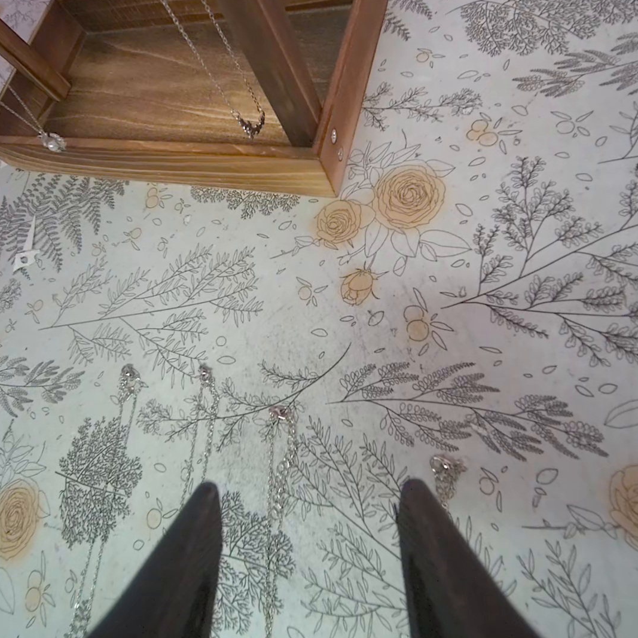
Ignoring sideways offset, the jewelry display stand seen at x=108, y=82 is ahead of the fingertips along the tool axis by 30 cm.
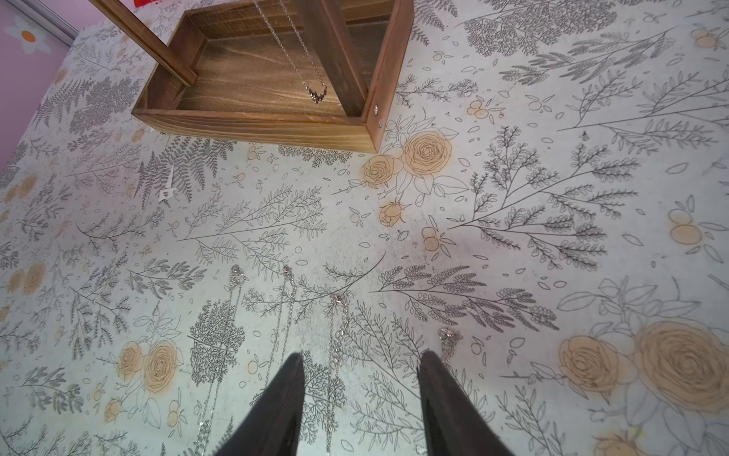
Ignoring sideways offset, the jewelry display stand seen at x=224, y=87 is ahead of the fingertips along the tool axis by 27 cm.
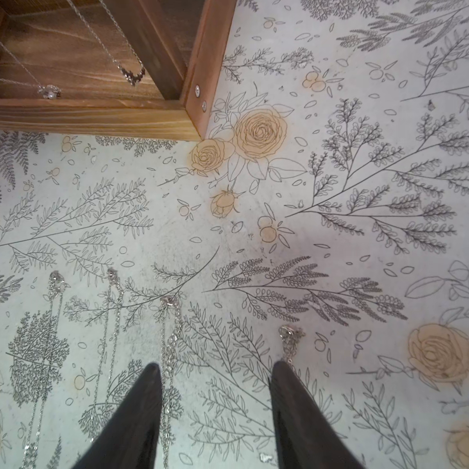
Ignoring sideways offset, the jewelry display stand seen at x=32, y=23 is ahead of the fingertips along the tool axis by 30 cm.
